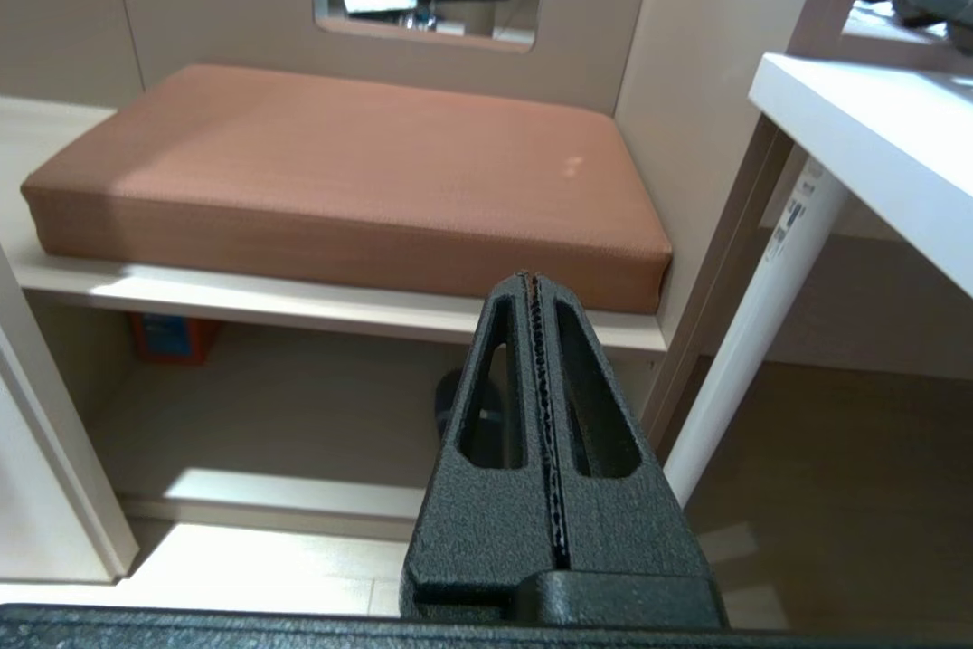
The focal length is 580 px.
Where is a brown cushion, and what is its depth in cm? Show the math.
Location: (278, 175)
Edges: (61, 152), (654, 213)
Size in the image = √((654 - 61)² + (213 - 152)²) = 596 px
Real size ≈ 64.7 cm
Depth = focal length × real size / size in the image = 580 × 64.7 / 596 = 63.0 cm
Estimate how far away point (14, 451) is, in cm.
58.2
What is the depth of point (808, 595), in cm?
84.7
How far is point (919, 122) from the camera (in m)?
0.319
